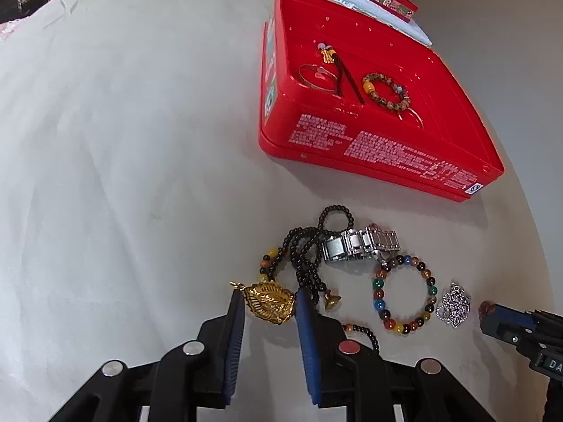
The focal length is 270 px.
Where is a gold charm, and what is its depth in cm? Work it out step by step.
Location: (269, 301)
Opposite edges: (252, 312), (271, 281)
Span in pixels = √((271 - 252)² + (312 - 281)²) = 36 px
Actual span ≈ 1.8 cm
Distance = focal length · actual span / span in pixels = 270 · 1.8 / 36 = 13.5 cm
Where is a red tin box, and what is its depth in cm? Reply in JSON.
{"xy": [436, 148], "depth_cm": 17.8}
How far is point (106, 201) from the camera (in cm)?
14.7
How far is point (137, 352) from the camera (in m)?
0.120
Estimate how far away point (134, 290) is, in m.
0.133
